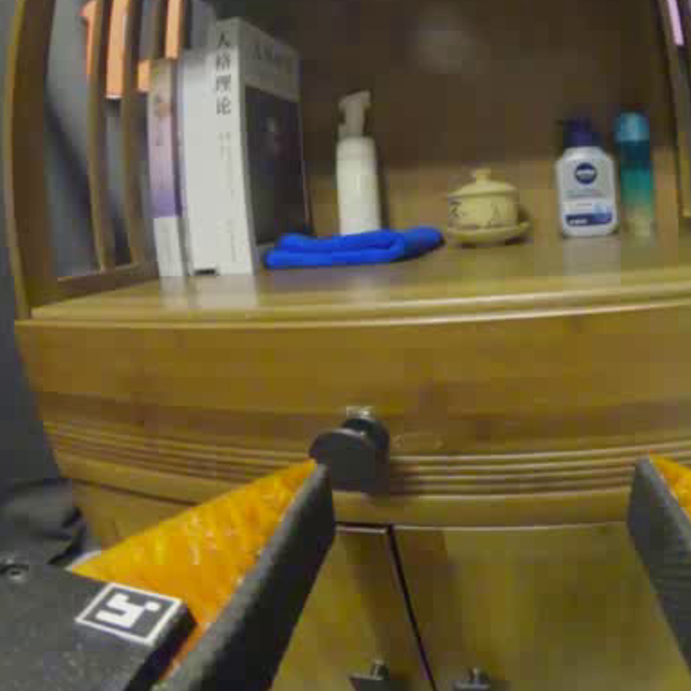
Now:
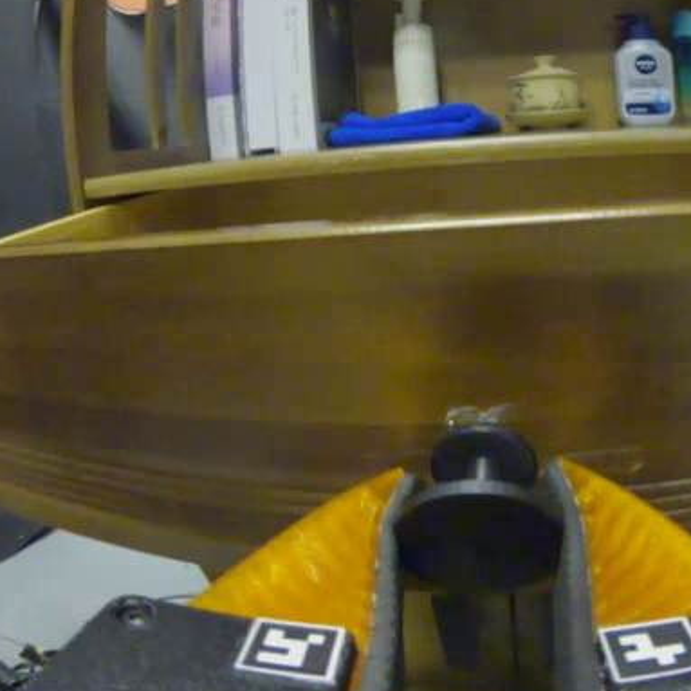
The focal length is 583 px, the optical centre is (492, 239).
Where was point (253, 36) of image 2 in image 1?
[193, 158]
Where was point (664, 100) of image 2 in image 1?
[605, 210]
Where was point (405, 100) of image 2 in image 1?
[346, 216]
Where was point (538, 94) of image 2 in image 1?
[473, 213]
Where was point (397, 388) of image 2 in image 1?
hidden
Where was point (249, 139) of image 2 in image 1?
[193, 259]
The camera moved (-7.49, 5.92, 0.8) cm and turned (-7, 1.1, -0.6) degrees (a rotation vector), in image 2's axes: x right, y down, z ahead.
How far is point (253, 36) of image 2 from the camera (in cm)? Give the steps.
In image 1: (193, 158)
Lens distortion: too large to triangulate
Estimated depth ≈ 46.7 cm
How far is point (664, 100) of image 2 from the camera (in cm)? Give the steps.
In image 1: (605, 210)
Lens distortion: too large to triangulate
Estimated depth ≈ 57.4 cm
